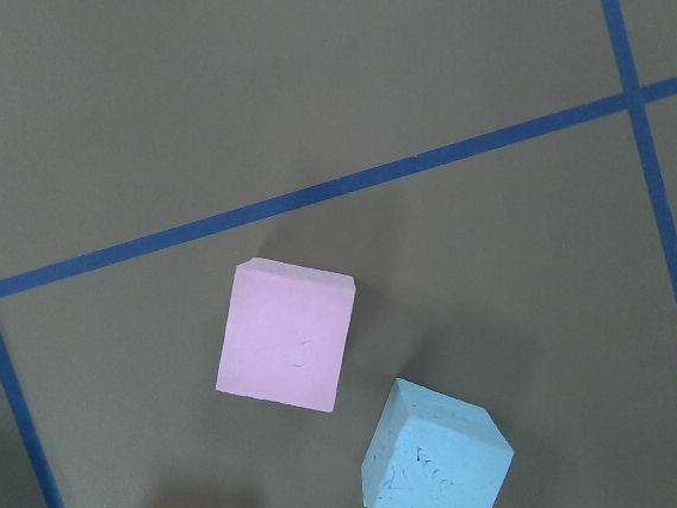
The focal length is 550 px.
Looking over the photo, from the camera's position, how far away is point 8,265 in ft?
1.056

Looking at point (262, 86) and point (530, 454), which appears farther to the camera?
point (530, 454)

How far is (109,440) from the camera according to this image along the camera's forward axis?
332 mm

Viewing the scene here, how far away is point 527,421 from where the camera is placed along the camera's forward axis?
333mm

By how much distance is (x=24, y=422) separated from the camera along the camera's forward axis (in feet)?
1.086

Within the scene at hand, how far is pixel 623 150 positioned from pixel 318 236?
0.184 meters

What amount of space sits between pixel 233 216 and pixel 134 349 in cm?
9.8

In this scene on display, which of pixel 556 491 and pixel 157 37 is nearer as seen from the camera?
pixel 157 37

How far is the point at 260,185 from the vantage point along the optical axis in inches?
12.54

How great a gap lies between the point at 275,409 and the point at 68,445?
0.410ft

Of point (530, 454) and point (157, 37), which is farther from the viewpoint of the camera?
point (530, 454)

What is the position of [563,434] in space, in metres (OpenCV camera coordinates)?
(0.137, 0.110, 0.334)

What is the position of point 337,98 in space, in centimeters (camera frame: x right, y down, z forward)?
(0.0, -8.8, 31.4)

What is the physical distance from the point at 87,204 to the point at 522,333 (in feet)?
0.865

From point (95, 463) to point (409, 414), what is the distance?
194 mm

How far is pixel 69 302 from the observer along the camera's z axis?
0.324 m

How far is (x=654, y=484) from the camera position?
0.337 m

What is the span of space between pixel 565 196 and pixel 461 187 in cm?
6.1

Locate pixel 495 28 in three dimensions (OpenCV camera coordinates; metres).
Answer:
(0.089, -0.128, 0.310)

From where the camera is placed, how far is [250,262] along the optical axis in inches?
11.49

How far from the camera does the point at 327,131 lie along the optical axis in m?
0.316
